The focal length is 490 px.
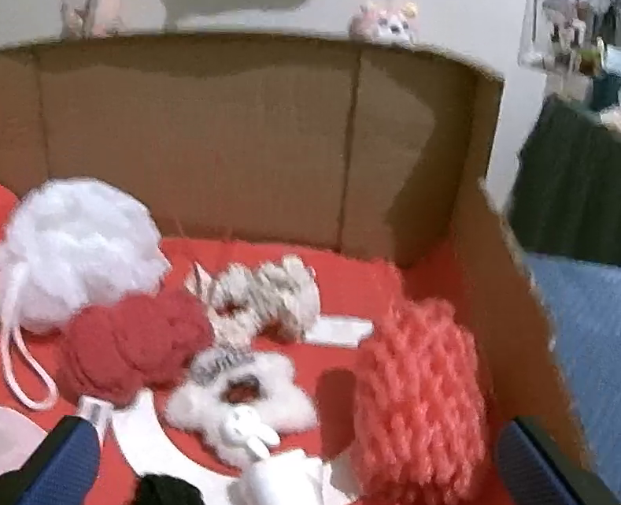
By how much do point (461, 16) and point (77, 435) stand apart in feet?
3.92

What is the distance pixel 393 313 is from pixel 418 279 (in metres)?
0.12

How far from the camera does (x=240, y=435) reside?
0.17 metres

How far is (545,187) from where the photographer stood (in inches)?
41.74

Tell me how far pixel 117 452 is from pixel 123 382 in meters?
0.03

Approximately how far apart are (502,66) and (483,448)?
3.789 ft

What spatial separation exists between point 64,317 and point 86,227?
43mm

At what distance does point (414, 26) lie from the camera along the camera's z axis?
3.448ft

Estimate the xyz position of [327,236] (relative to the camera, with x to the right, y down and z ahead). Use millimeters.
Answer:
(11, -10, 311)

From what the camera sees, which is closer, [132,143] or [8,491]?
[8,491]

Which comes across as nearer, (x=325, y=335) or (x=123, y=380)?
(x=123, y=380)

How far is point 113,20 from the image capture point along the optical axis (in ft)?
3.44

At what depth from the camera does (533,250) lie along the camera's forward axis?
1.11 m

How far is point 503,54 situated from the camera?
106.4 cm

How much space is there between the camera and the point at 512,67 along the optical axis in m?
1.07

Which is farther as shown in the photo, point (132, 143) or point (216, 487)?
point (132, 143)

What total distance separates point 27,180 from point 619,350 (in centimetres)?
42.5

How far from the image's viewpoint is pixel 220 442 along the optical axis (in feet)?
0.56

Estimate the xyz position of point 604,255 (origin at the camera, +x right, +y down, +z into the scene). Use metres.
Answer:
(0.535, -0.001, 0.764)

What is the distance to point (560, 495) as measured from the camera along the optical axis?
73 mm

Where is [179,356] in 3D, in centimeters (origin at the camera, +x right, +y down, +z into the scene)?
(-5.7, 4.5, 20.1)

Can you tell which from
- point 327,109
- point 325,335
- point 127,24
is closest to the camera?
point 325,335

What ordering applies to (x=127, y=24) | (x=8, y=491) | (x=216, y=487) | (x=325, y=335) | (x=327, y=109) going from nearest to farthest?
(x=8, y=491), (x=216, y=487), (x=325, y=335), (x=327, y=109), (x=127, y=24)
